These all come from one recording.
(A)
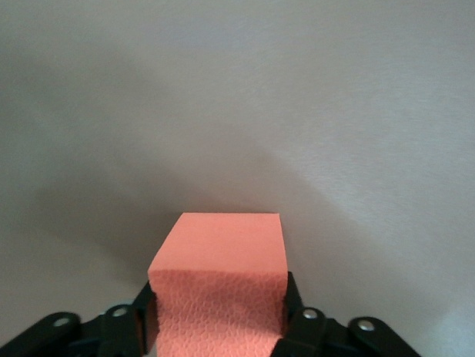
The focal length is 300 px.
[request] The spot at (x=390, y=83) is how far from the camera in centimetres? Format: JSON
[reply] {"answer_cm": 16.4}
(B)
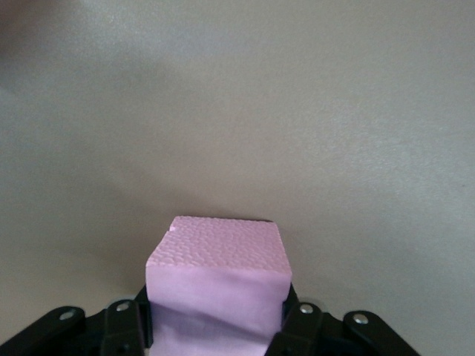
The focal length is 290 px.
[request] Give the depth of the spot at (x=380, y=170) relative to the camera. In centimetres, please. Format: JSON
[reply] {"answer_cm": 16.7}
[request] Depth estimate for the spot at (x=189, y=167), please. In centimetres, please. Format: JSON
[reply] {"answer_cm": 16.5}
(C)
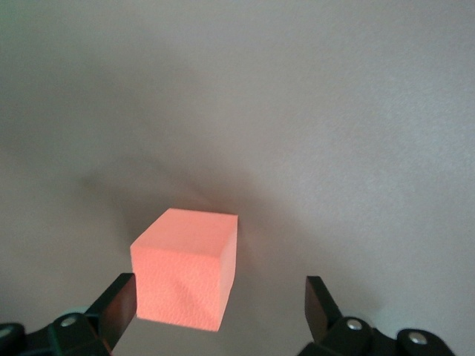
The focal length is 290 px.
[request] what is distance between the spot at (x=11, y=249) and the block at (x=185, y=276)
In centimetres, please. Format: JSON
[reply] {"answer_cm": 21.9}
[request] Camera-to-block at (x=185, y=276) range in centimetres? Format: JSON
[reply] {"answer_cm": 18.4}
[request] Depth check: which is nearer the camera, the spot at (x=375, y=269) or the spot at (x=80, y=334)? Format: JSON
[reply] {"answer": "spot at (x=80, y=334)"}
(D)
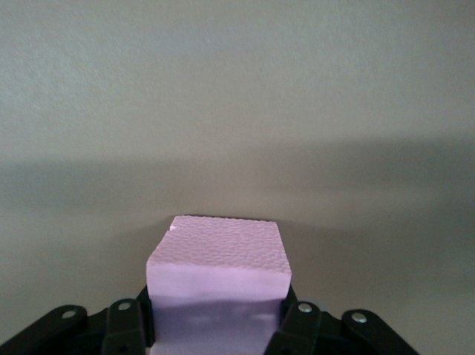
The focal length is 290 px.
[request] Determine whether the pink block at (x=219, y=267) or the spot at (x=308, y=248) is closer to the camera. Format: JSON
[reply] {"answer": "pink block at (x=219, y=267)"}
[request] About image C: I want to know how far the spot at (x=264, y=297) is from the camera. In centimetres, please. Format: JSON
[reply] {"answer_cm": 25.7}
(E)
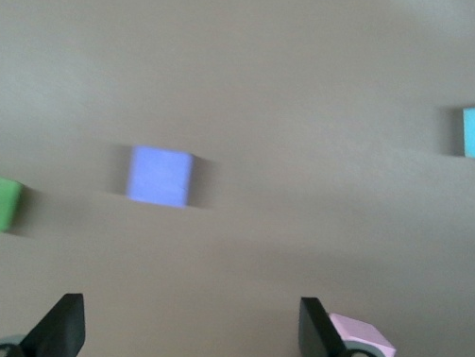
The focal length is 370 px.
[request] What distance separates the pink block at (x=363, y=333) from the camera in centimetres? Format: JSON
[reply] {"answer_cm": 45.3}
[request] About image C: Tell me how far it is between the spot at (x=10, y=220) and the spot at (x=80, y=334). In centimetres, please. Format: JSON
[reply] {"answer_cm": 24.6}
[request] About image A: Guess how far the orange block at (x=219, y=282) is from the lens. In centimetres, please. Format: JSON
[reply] {"answer_cm": 12.8}
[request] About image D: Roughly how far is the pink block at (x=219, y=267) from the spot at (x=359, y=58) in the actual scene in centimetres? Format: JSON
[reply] {"answer_cm": 13.3}
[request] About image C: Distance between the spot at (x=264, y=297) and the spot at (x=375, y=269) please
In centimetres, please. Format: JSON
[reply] {"answer_cm": 9.7}
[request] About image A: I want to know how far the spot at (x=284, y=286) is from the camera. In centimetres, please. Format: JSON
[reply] {"answer_cm": 12.8}
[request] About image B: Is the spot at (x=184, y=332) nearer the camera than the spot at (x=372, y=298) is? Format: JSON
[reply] {"answer": true}
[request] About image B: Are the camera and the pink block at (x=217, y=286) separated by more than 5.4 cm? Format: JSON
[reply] {"answer": true}
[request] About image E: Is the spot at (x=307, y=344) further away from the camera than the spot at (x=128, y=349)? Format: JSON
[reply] {"answer": false}
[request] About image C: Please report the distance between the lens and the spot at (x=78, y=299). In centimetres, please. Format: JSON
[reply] {"answer_cm": 29.0}
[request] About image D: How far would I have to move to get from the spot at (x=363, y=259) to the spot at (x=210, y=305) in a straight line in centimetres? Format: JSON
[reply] {"answer_cm": 11.1}
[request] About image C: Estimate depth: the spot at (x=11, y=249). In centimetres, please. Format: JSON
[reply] {"answer_cm": 28.6}
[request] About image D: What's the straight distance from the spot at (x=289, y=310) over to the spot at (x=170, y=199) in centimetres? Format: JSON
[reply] {"answer_cm": 9.3}
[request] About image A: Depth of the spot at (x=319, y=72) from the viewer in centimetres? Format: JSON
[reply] {"answer_cm": 16.4}
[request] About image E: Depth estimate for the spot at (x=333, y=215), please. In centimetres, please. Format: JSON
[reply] {"answer_cm": 47.8}
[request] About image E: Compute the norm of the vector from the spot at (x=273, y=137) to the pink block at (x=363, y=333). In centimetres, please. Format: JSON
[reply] {"answer_cm": 26.2}
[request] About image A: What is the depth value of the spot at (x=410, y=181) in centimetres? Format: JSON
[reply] {"answer_cm": 17.7}
